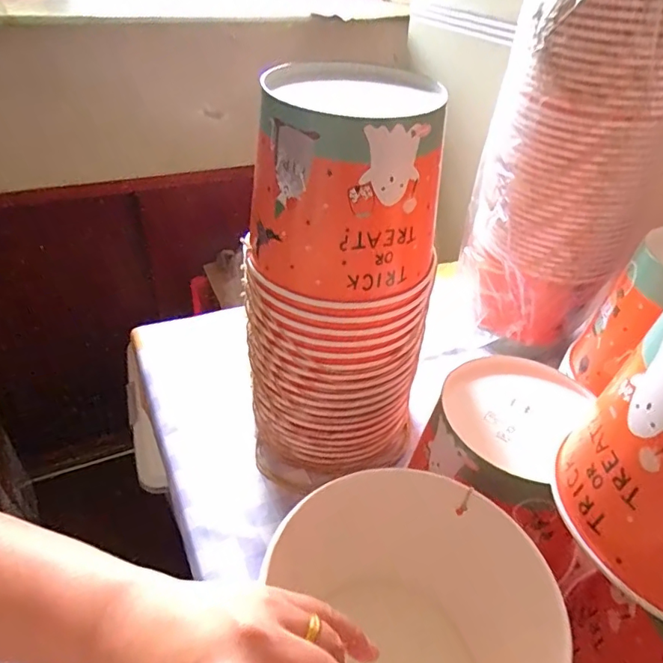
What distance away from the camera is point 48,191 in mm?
931

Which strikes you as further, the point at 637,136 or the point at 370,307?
the point at 637,136

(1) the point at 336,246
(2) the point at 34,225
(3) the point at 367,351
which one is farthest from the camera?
(2) the point at 34,225

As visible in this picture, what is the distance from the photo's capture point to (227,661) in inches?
7.84

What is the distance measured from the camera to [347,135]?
31.6cm

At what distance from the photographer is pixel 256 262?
40.9cm

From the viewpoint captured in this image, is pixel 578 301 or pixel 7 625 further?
pixel 578 301

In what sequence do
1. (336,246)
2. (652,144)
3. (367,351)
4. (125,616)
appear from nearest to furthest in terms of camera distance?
1. (125,616)
2. (336,246)
3. (367,351)
4. (652,144)

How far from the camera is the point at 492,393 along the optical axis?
42.1 centimetres

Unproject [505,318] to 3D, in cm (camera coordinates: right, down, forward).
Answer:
(21.9, -1.6, 63.5)

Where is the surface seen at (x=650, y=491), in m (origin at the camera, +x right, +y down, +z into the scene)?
(0.165, 0.083, 0.262)

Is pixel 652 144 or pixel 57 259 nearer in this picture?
pixel 652 144

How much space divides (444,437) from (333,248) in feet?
0.533

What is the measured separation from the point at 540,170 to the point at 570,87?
0.075m

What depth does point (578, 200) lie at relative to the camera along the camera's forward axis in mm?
506

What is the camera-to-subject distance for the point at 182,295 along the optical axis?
1249 millimetres

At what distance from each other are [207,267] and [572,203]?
859mm

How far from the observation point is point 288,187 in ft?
1.151

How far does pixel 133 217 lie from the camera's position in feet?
3.529

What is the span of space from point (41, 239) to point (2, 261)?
8.5 cm

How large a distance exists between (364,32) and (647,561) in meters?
1.103

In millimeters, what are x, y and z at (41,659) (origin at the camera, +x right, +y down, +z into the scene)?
(-137, 155, 238)
